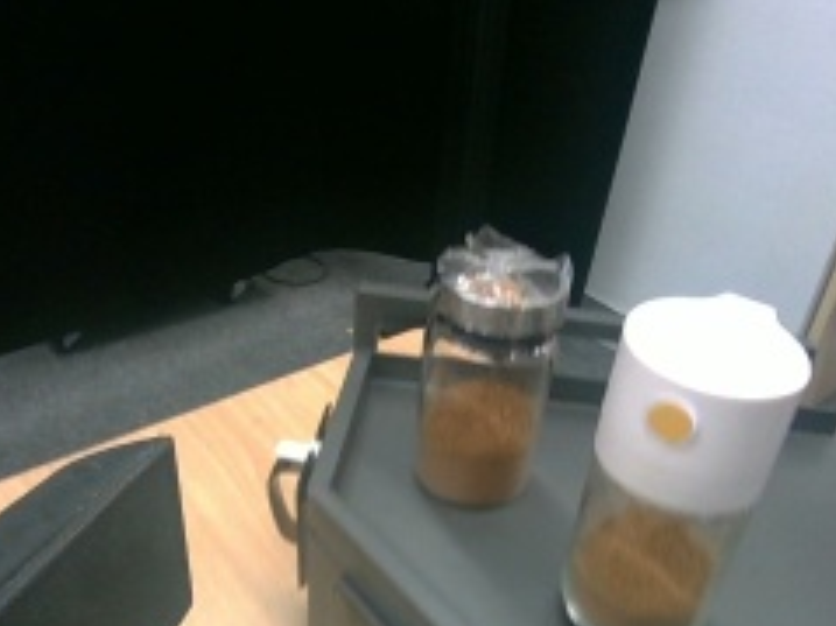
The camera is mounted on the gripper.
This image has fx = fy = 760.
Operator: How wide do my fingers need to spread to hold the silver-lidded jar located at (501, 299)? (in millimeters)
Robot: 55 mm
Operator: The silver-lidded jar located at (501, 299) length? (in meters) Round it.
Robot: 0.12 m
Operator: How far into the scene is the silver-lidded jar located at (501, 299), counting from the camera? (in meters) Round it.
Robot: 0.31 m
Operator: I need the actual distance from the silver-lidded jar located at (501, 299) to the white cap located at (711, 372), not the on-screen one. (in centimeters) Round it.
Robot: 10 cm
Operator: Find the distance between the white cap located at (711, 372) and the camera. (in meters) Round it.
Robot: 0.23 m
